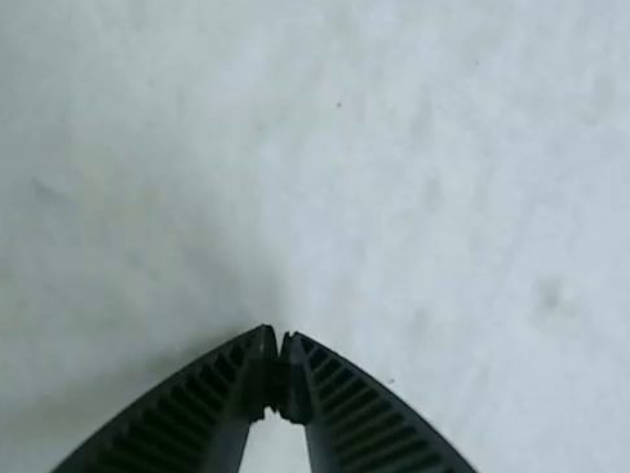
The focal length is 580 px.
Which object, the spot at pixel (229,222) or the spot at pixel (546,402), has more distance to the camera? the spot at pixel (546,402)
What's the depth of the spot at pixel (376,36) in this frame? roughly 13 cm
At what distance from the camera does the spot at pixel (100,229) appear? roughly 12 cm
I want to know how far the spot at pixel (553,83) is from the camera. roughly 14 cm
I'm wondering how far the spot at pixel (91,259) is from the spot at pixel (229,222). roughly 3 cm
